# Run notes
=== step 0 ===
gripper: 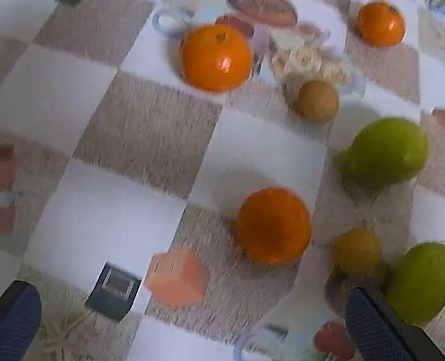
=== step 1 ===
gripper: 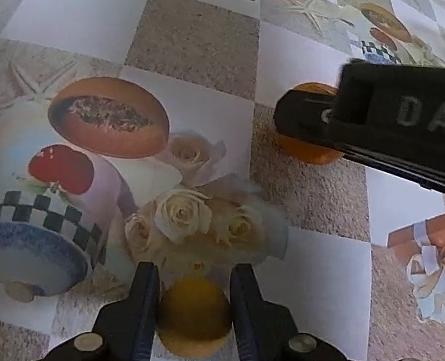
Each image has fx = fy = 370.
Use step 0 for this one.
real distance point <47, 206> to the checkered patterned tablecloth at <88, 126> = 5 centimetres
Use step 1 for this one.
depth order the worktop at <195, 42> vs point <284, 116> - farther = The worktop at <195, 42>
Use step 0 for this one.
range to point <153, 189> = 18 centimetres
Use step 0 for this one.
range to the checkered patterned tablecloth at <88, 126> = 19 centimetres
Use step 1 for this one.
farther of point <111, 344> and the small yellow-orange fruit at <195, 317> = The small yellow-orange fruit at <195, 317>
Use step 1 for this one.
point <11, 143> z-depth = 13 centimetres
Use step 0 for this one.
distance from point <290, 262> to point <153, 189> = 8 centimetres
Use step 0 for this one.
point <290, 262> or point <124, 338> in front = Point <124, 338>
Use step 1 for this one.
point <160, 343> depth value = 12 centimetres
